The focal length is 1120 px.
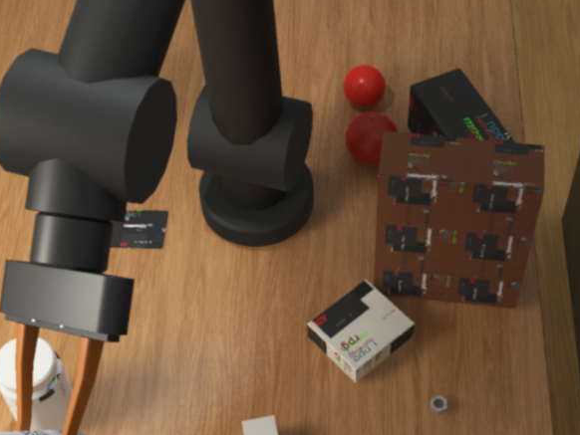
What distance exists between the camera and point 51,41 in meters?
1.473

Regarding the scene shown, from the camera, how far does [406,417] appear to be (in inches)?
44.54

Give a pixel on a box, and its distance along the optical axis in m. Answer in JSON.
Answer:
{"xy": [361, 329], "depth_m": 1.164}

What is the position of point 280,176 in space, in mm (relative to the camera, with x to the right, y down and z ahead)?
(-10, -42, 1164)

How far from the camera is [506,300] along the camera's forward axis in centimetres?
119.1

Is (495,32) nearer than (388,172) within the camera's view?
No

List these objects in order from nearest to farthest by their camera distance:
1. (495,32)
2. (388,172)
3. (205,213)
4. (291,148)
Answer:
(388,172) < (291,148) < (205,213) < (495,32)

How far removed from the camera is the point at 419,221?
1103 mm

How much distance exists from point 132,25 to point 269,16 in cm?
22.7

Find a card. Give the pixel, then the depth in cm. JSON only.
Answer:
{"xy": [141, 230], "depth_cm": 128.4}

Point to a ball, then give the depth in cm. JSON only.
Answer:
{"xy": [364, 86], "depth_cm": 134.5}

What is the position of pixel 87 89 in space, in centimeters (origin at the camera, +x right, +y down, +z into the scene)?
(-14.8, -9.4, 83.0)

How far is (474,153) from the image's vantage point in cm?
106.7

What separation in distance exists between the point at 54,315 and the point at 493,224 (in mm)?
450

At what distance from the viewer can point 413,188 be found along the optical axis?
106.3cm

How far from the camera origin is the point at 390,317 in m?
1.172

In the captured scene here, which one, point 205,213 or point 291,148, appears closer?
point 291,148

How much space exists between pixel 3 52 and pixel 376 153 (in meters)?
0.518

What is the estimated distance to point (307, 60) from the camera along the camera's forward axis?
1.437 metres

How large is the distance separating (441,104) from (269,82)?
27.1 centimetres
